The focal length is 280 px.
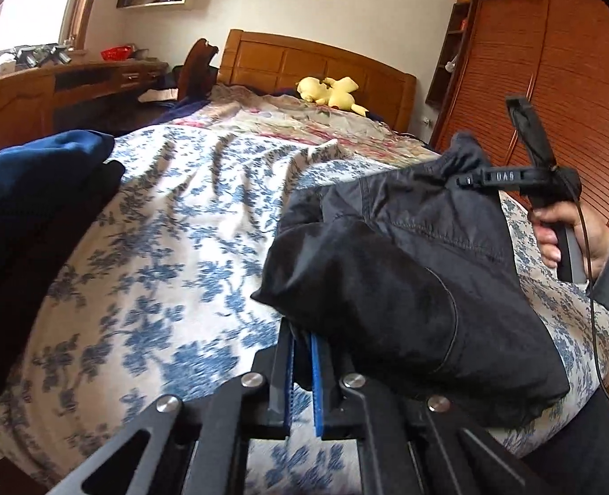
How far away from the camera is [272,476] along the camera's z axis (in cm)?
11.3

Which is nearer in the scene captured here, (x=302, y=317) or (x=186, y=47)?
(x=302, y=317)

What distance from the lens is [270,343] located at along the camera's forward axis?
0.576ft

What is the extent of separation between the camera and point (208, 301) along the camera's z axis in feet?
0.671

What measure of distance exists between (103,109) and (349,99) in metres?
1.485

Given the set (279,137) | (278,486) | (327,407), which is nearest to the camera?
(327,407)

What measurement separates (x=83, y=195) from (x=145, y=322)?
176 millimetres

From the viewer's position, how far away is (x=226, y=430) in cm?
5.4

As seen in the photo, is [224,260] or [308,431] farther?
[224,260]

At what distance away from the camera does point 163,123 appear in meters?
0.757

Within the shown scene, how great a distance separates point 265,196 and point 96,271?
0.280m

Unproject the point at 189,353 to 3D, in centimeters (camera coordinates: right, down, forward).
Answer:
(-7.5, 6.9, 15.8)

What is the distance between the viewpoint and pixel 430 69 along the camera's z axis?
1.734m

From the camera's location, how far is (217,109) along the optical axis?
1031 mm

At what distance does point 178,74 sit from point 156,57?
15.74 inches

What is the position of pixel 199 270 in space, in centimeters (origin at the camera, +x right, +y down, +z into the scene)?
(-9.7, 2.1, 23.9)

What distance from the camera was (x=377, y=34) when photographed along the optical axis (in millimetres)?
1560
